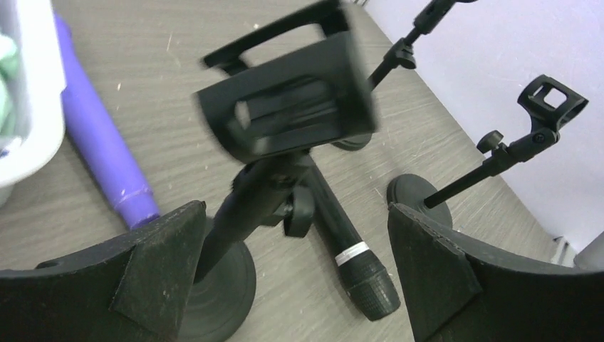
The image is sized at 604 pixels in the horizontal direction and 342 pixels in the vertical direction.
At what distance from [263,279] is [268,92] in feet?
0.73

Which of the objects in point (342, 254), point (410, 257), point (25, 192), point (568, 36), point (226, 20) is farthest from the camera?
point (568, 36)

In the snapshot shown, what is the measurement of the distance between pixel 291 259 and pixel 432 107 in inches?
20.31

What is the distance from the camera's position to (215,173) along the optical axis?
1.044 feet

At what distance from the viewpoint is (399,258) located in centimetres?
13.1

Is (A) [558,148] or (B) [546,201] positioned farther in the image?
(B) [546,201]

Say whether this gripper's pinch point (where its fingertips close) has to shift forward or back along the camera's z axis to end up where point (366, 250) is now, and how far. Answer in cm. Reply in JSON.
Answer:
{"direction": "forward", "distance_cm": 15.9}

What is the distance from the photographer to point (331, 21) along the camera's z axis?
107 millimetres

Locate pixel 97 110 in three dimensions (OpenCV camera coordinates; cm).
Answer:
(-17.3, -5.3, 25.9)

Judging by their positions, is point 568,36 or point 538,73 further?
point 538,73

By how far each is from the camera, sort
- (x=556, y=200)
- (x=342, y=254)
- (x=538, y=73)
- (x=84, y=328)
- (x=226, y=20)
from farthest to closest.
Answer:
(x=556, y=200)
(x=538, y=73)
(x=226, y=20)
(x=342, y=254)
(x=84, y=328)

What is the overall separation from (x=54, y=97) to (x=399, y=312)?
359 millimetres

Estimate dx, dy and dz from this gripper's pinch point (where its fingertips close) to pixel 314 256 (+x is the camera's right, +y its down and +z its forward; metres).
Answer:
(0.016, 0.070, 0.175)

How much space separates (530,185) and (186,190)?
27.26 inches

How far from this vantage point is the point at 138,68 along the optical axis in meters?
0.34

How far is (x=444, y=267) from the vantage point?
9.1cm

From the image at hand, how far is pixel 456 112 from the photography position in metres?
0.70

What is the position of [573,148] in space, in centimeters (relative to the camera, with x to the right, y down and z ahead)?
(51.9, -4.7, 58.2)

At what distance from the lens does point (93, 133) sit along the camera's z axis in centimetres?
24.6

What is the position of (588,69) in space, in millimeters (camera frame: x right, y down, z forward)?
(507, -183, 539)

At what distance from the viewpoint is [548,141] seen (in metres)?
0.31

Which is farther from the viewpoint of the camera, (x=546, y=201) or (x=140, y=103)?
(x=546, y=201)

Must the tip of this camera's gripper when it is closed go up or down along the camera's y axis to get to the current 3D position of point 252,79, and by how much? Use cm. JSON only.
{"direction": "up", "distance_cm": 4.8}

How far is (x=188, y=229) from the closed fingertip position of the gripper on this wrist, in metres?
0.05

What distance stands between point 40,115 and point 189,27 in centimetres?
30.6

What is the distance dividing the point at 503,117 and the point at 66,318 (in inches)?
30.14

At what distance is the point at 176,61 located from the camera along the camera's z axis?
37.3cm
